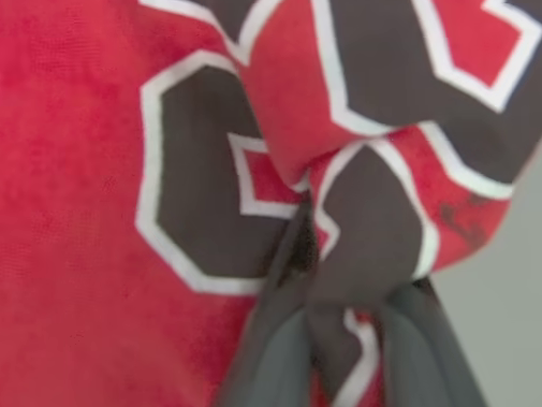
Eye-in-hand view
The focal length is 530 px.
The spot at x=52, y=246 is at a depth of 14 centimetres.
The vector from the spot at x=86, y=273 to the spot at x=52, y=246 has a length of 1 centimetre.
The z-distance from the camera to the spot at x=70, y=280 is 14 centimetres.
